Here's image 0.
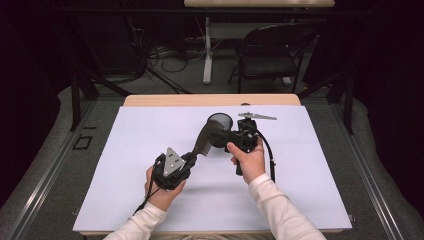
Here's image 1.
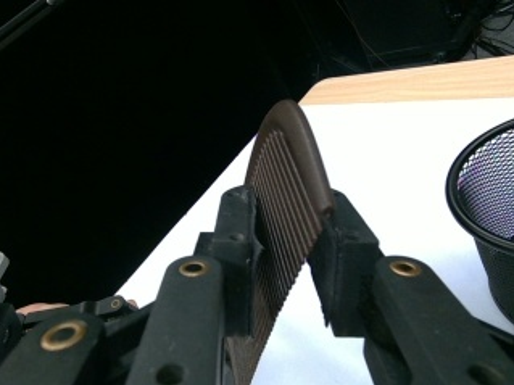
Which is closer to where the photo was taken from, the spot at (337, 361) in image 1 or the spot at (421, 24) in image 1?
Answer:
The spot at (337, 361) in image 1.
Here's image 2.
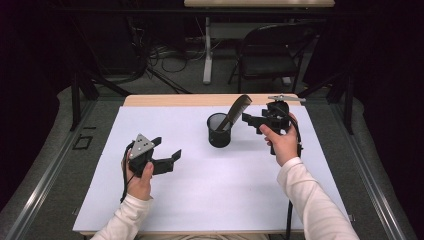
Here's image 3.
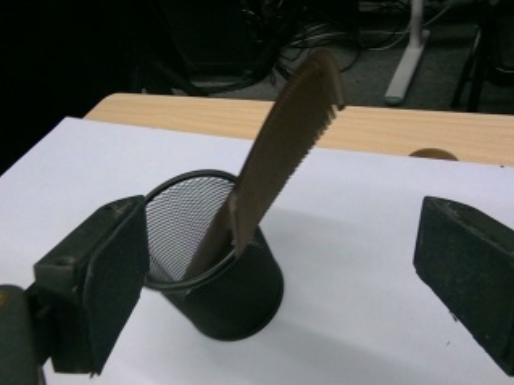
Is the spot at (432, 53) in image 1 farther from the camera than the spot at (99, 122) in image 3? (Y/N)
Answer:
Y.
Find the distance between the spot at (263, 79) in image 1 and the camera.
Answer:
146 centimeters.
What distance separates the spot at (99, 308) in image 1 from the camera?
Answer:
19 centimeters.
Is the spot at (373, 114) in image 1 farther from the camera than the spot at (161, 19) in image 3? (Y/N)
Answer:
N.
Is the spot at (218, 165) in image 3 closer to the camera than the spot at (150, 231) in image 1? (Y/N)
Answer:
Y.
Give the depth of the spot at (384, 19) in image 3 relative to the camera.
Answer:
174 centimeters.
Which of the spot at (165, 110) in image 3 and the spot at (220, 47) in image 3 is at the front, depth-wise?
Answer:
The spot at (165, 110) in image 3.
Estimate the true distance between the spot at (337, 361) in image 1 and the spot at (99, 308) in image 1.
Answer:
17 centimeters.
